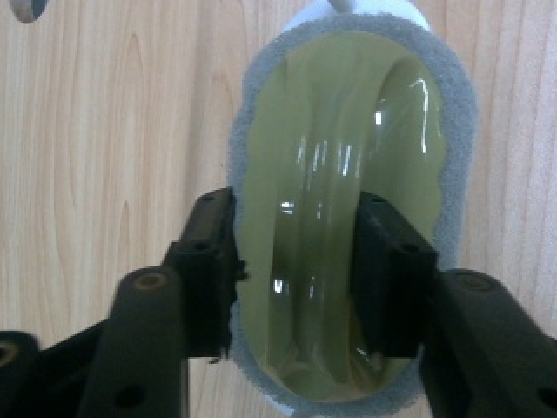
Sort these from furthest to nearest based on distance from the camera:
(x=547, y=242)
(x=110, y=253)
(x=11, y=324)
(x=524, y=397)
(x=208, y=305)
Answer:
1. (x=11, y=324)
2. (x=110, y=253)
3. (x=547, y=242)
4. (x=208, y=305)
5. (x=524, y=397)

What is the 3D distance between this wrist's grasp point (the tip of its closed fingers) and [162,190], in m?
0.120

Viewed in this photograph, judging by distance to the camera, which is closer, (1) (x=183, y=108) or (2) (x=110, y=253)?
(1) (x=183, y=108)

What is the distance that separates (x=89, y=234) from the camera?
0.780 feet

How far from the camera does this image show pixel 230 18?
0.188m

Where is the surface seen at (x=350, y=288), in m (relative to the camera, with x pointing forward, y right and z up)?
(0.095, 0.018, -0.020)

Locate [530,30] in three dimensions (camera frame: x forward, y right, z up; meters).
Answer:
(0.139, 0.089, 0.063)

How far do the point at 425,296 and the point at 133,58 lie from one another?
8.19 inches

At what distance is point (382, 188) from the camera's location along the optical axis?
10.6 cm

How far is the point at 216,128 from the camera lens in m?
0.194

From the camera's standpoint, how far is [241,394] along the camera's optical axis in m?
0.197

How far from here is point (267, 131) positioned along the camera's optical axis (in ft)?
0.316

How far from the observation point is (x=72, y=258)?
0.808 feet

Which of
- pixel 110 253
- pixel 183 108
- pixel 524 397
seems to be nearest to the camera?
pixel 524 397

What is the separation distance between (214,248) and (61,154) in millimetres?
219

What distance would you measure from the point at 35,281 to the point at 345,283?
261mm

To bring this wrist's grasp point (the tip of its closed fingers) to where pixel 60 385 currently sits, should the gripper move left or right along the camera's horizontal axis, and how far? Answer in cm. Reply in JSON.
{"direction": "left", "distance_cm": 3.7}

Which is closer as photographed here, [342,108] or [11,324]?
[342,108]

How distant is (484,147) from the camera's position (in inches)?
5.75

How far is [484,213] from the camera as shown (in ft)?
0.483

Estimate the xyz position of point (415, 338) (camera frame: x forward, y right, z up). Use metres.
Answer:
(0.080, 0.028, -0.027)

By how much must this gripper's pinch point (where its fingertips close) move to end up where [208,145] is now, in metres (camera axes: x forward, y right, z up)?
(0.083, -0.039, 0.041)

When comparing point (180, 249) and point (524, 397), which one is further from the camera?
point (180, 249)

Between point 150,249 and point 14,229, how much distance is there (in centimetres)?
13.5

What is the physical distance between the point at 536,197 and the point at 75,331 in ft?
0.886

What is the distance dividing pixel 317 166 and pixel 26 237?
261 millimetres

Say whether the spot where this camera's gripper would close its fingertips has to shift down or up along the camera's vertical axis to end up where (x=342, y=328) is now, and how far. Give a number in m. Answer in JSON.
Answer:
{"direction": "down", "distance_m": 0.022}
